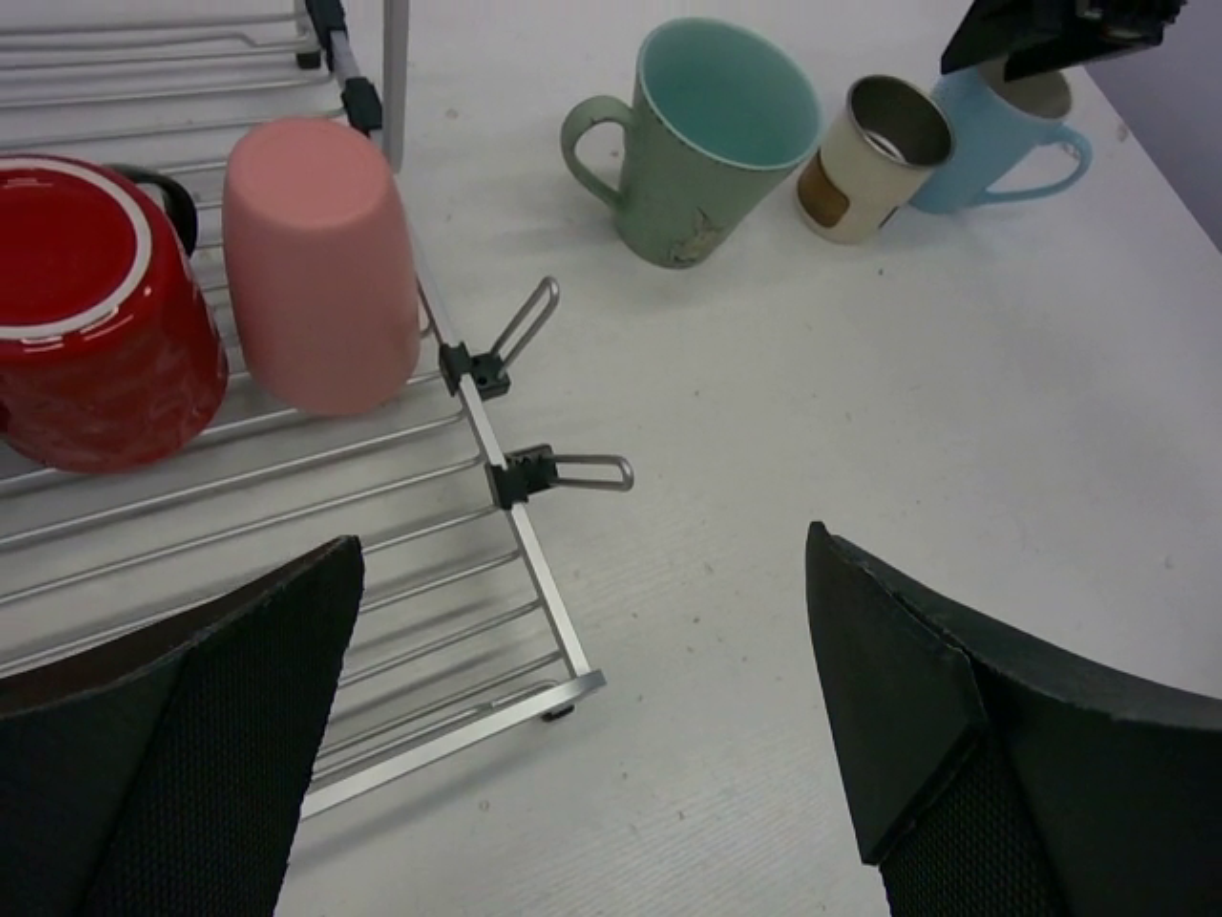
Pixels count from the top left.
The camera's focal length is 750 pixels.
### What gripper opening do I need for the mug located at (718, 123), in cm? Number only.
8.9

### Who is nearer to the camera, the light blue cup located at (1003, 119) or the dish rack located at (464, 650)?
dish rack

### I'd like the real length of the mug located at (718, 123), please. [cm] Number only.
12.8

